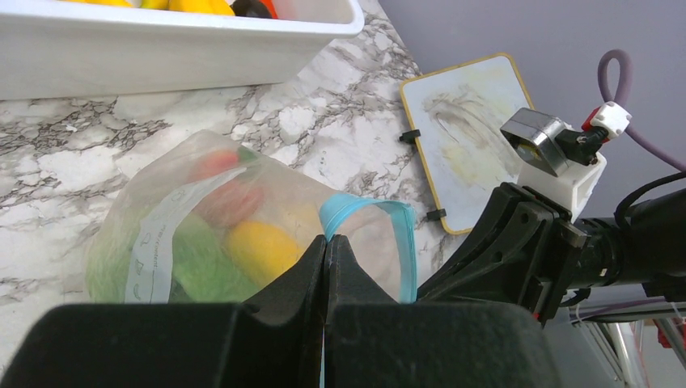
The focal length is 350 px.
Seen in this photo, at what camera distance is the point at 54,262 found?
0.295 metres

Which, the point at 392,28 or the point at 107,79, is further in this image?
the point at 392,28

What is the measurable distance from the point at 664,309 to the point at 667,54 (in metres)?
0.464

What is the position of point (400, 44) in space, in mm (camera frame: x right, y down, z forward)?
(116, -331, 752)

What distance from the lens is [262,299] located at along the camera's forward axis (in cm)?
8.0

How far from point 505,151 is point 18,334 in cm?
64.4

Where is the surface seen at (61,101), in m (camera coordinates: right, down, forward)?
(-0.278, -0.095, 0.339)

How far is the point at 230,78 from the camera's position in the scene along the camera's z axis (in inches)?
16.77

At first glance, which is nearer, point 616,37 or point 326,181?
point 326,181

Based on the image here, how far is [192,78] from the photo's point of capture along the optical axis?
1.274 feet

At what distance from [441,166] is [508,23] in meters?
0.316

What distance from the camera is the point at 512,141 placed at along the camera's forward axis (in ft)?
0.840

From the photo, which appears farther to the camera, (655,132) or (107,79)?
(655,132)

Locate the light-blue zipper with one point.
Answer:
(344, 208)

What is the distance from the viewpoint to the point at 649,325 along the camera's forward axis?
112.7 centimetres

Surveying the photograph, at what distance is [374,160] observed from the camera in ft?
1.889

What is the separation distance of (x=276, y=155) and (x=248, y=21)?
180 millimetres

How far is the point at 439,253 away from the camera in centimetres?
59.1
